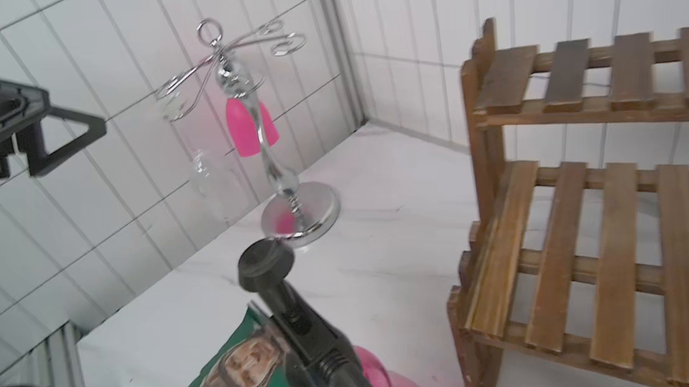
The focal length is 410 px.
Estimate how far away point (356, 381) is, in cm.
21.7
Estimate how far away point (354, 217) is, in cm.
73.0
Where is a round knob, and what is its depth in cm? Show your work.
Pixel: (266, 262)
Edge pixels: (238, 265), (292, 265)
Size in the image = 292 - 238 = 54 px
True size ≈ 3.1 cm
Distance = focal length · true size / size in the image = 410 · 3.1 / 54 = 23.5 cm
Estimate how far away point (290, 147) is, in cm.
94.0
